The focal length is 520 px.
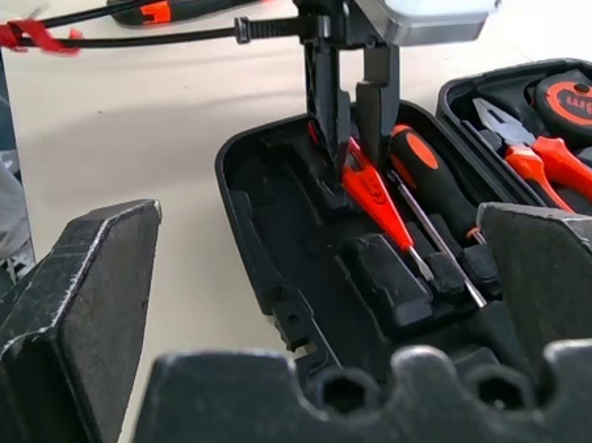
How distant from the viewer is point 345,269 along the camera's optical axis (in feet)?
0.851

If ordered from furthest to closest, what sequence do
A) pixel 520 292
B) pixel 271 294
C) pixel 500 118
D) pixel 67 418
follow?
1. pixel 500 118
2. pixel 271 294
3. pixel 520 292
4. pixel 67 418

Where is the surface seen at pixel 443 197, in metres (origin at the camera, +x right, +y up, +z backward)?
(0.077, 0.013, -0.275)

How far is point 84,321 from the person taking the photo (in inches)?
2.51

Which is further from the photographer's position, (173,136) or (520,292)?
(173,136)

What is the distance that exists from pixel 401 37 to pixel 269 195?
0.131 m

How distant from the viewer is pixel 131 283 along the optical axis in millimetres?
83

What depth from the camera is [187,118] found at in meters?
0.346

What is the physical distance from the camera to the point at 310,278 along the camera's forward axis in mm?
254

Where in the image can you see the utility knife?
[181,0]

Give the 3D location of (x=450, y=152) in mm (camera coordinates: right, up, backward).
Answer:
(88, 39, -294)

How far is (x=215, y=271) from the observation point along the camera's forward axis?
10.58 inches

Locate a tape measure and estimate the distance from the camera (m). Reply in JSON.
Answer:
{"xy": [570, 104], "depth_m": 0.323}

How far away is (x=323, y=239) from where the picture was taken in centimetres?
27.0

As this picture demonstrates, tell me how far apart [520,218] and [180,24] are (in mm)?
390

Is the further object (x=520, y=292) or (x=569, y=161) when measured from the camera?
(x=569, y=161)

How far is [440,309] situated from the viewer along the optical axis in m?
0.240

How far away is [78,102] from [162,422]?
1.163ft

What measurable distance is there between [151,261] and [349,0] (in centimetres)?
17.5
